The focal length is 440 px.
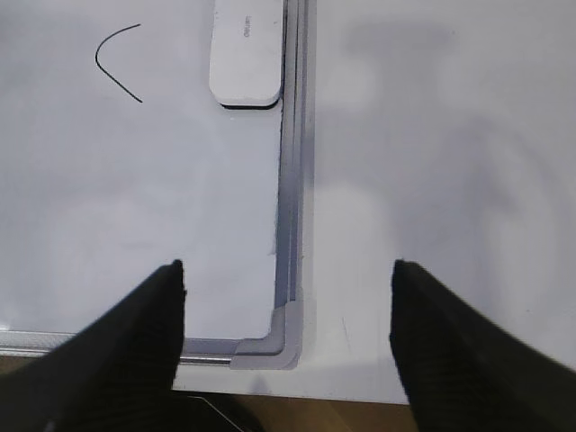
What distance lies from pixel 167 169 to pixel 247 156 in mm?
70

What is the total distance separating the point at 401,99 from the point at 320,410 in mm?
275

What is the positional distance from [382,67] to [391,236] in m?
0.167

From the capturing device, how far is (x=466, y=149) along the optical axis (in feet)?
1.290

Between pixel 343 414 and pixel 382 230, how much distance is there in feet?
0.472

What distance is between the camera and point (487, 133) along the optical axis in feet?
1.308

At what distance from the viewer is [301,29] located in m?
0.434

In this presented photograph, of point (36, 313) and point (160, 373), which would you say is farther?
point (36, 313)

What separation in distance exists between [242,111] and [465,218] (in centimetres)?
21.5

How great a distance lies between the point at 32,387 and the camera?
0.067 m

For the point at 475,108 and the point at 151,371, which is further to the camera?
the point at 475,108

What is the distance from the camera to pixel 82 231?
1.194 ft

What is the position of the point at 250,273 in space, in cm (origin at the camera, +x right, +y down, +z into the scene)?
(-3.1, 5.8, 34.8)

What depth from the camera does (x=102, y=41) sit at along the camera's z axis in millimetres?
430

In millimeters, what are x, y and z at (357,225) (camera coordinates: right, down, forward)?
(57, 22, 372)

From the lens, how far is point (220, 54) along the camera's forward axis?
0.387 metres

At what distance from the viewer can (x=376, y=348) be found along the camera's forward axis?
0.338 meters

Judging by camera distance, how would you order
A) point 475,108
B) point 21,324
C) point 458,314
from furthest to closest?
point 475,108 > point 21,324 > point 458,314

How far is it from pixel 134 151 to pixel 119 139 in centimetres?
1.9

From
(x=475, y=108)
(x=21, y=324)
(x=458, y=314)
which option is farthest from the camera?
(x=475, y=108)

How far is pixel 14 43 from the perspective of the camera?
16.95 inches

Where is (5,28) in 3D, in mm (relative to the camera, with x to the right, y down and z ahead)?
(-280, -169, 437)

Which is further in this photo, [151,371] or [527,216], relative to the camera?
[527,216]
